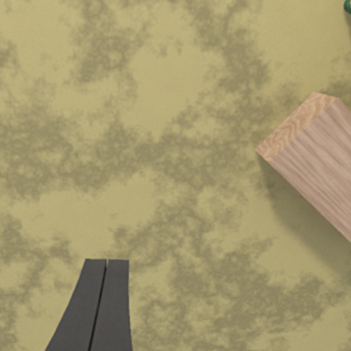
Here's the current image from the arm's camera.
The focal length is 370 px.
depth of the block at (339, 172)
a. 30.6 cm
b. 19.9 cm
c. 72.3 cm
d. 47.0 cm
b.
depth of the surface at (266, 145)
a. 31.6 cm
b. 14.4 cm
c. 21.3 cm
c.
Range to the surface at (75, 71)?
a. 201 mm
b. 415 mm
a.
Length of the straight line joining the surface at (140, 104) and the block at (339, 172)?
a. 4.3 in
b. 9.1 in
a.
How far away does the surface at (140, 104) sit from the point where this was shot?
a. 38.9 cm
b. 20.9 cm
b.
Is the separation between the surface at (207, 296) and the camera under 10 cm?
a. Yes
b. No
b.
